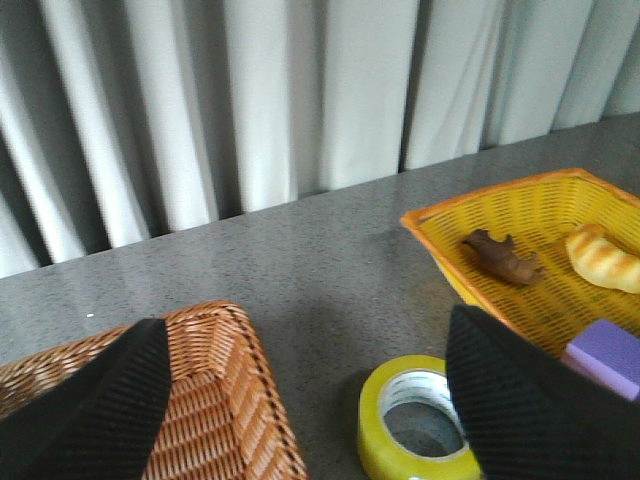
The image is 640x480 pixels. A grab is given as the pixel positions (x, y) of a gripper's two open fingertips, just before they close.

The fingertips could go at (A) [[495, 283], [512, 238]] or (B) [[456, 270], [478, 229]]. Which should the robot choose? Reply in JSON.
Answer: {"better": "A", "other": "blocked"}

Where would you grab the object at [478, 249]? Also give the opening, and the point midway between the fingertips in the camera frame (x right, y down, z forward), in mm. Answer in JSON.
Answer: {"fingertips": [[473, 268], [517, 242]], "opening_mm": 78, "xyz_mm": [210, 45, 590]}

